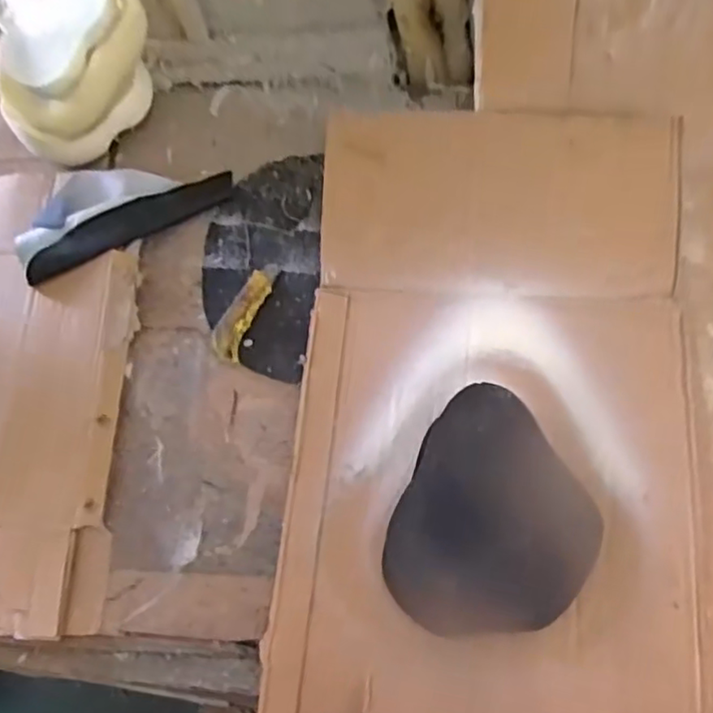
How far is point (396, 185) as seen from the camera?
86.0 cm

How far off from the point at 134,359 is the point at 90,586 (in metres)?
0.28

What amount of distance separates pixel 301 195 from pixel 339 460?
393mm

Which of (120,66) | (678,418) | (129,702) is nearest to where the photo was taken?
(678,418)

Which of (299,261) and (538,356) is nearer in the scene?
(538,356)

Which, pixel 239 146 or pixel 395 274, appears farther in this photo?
pixel 239 146

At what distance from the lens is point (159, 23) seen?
1.03m

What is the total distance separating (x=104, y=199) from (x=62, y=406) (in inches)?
11.43

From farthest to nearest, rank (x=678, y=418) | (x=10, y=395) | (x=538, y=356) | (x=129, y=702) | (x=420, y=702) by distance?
(x=129, y=702), (x=10, y=395), (x=538, y=356), (x=678, y=418), (x=420, y=702)

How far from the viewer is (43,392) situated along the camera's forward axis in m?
0.83

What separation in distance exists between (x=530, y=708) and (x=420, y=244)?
0.58 metres

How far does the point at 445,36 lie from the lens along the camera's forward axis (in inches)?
38.90

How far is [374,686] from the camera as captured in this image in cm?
62.4

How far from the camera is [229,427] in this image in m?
0.79

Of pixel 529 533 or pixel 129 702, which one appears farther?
pixel 129 702

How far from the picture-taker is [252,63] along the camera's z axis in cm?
104.1

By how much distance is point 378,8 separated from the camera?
96.0 centimetres

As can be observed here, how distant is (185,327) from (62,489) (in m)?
0.25

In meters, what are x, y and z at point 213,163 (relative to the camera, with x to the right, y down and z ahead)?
(-0.191, -0.261, 1.009)

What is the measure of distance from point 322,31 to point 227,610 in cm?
80.1

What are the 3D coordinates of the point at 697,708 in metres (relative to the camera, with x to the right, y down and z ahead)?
(0.348, 0.357, 0.531)

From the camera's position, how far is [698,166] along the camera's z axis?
0.81 metres

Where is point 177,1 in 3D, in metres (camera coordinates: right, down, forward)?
(-0.223, -0.459, 0.998)
